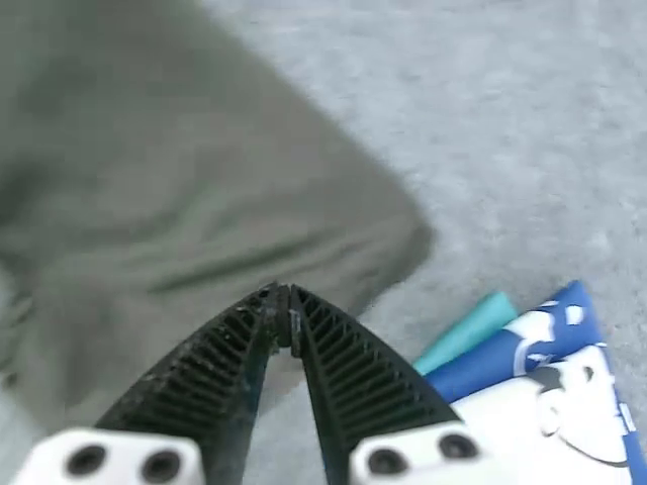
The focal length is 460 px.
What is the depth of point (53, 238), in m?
0.227
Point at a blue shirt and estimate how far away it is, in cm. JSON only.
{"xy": [526, 345], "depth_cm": 24.8}
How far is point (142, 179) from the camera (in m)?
0.229
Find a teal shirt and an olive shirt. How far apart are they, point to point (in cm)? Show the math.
Teal shirt: pixel (465, 338), depth ≈ 25.8 cm
Olive shirt: pixel (153, 172), depth ≈ 23.0 cm
Gap across the image ≈ 18.8 cm
Depth gap = 25.8 - 23.0 = 2.8 cm
Distance = √(gap across the image² + depth gap²) = √(18.8² + 2.8²) = 19.0 cm
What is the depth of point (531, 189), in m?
0.263
